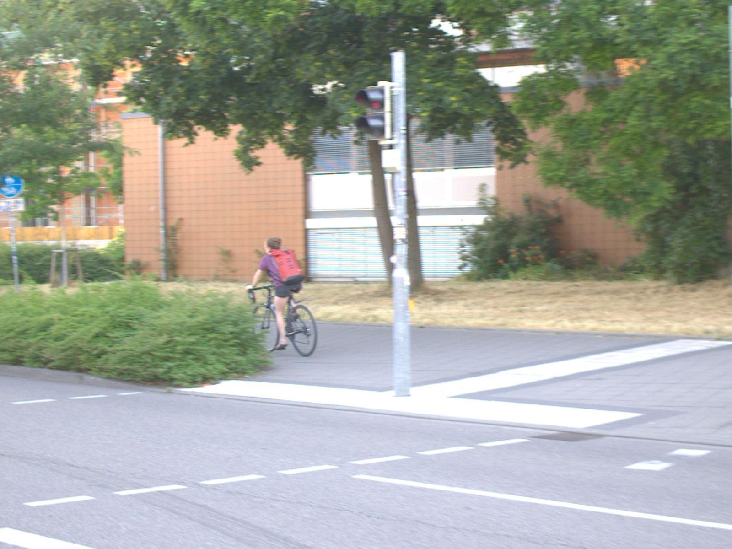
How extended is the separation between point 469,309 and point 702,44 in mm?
6549

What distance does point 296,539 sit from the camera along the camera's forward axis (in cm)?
860

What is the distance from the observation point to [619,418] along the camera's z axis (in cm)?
1404

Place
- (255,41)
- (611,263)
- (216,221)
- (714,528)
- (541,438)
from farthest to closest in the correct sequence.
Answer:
(216,221), (611,263), (255,41), (541,438), (714,528)

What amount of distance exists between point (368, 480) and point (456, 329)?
41.5 ft

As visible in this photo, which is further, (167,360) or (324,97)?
(324,97)

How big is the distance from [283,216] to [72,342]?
24248mm

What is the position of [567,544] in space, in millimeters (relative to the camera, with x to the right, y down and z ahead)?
(1080, 1438, 8425)

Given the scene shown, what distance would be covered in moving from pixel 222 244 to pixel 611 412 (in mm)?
30797

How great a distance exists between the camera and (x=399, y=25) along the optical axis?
25.0 metres

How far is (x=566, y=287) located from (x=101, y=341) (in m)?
13.2

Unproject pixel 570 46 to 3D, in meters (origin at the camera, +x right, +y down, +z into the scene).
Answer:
(2.79, -3.10, 21.46)

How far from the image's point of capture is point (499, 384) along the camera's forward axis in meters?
16.8

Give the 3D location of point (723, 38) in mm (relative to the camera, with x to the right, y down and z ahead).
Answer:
(4683, -3073, 20564)

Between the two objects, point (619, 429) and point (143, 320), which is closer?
point (619, 429)

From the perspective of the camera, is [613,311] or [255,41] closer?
[613,311]

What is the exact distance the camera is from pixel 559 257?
37.5 m

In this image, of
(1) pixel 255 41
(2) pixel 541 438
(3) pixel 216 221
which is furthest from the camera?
(3) pixel 216 221

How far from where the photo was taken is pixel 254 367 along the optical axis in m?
18.6

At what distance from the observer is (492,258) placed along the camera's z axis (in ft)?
125

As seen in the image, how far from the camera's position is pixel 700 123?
70.5ft

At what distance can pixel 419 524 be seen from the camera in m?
9.01

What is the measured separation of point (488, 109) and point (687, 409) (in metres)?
9.32
